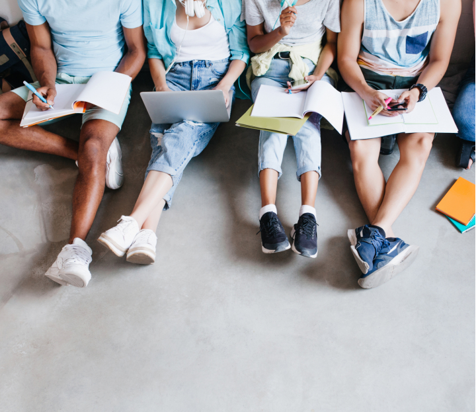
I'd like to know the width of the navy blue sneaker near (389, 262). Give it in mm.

98 millimetres, roughly.

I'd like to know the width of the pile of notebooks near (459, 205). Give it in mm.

150 millimetres, roughly.

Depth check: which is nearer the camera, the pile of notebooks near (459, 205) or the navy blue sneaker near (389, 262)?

The navy blue sneaker is closer to the camera.

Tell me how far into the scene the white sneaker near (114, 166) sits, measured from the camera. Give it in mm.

1634 millimetres.

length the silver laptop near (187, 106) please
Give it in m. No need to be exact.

Maybe 0.33 metres.

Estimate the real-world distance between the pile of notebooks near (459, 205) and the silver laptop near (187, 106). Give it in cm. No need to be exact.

Close to 112 centimetres.

